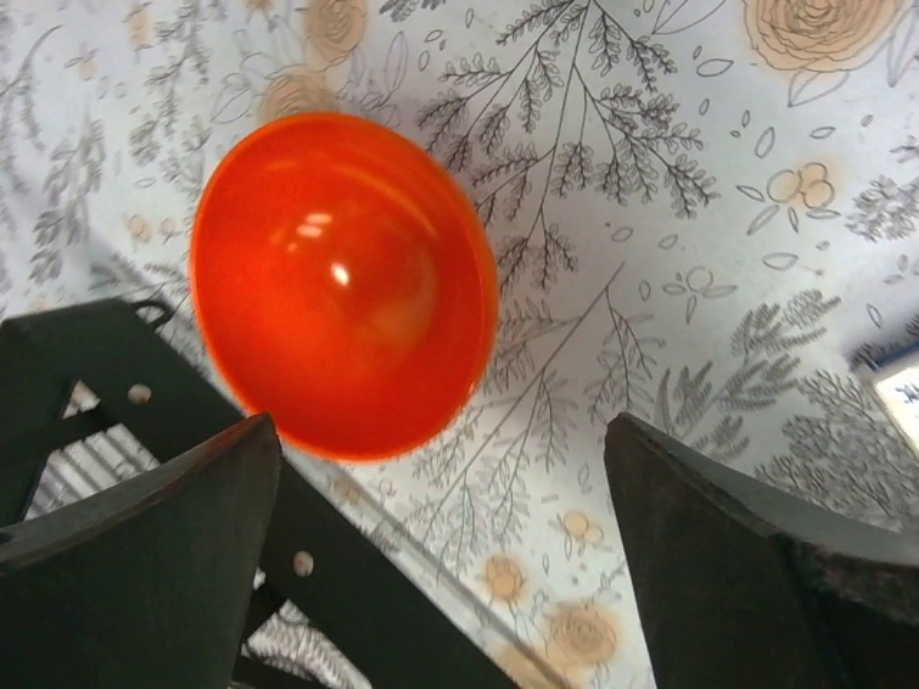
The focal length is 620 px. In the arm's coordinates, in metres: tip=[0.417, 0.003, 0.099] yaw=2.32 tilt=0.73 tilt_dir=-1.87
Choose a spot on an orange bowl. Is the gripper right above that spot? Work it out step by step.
Orange bowl: at (342, 276)
Going straight down, the gripper lands at: (546, 341)
Offset right in the picture ≈ -0.070 m
Offset up in the picture ≈ 0.025 m
Picture right, in the arm's axes = (cos(yaw), sin(yaw)) = (cos(2.32), sin(2.32)) = (-0.681, 0.732)
Picture up, in the arm's axes = (-sin(yaw), cos(yaw)) = (-0.732, -0.681)
Move = offset right * picture right + offset up * picture up = -0.070 * (-0.681, 0.732) + 0.025 * (-0.732, -0.681) = (0.029, -0.068) m
Goal = tip + move = (0.417, 0.003) + (0.029, -0.068) = (0.446, -0.065) m
Length of the move = sqrt(0.029^2 + (-0.068)^2) = 0.074 m
Lined up (within 0.02 m)? 0.074 >= 0.02, so no
